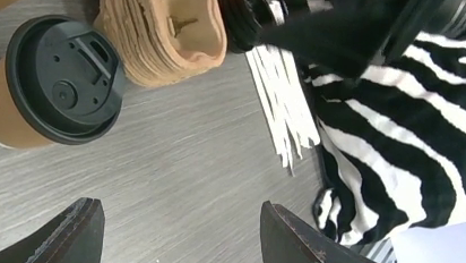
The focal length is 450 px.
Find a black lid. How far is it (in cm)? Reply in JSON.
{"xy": [65, 70], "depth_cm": 28.8}
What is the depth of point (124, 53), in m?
0.42
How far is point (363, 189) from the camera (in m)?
0.74
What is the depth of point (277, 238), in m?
0.12
